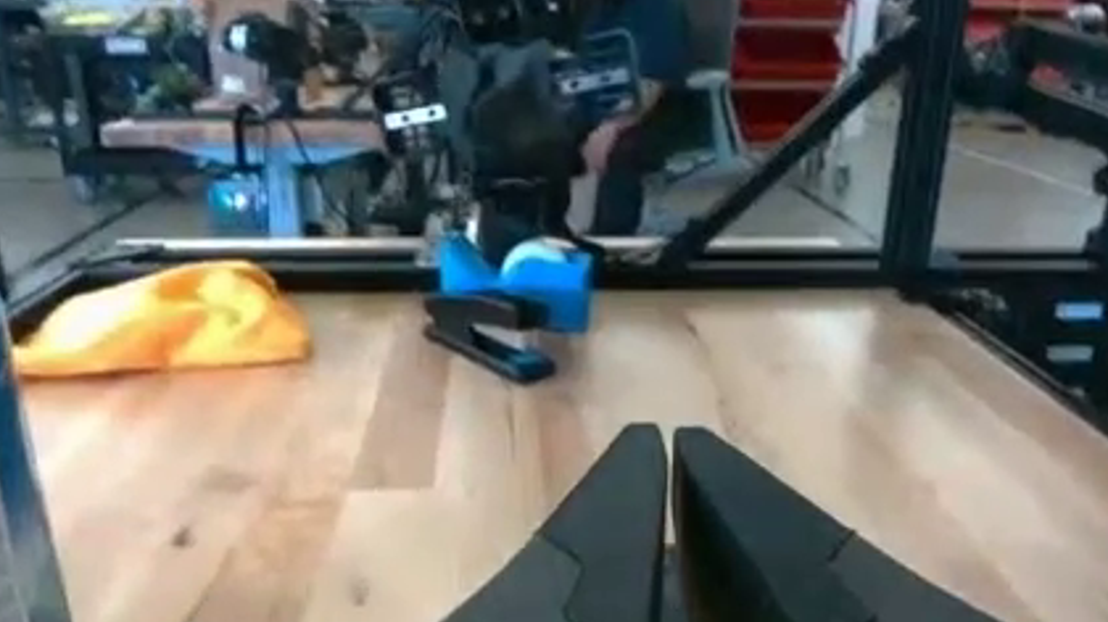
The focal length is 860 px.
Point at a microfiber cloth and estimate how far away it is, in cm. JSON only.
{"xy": [199, 317], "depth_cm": 61.1}
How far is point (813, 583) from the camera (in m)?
0.065
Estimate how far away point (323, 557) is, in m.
0.396
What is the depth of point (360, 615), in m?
0.358
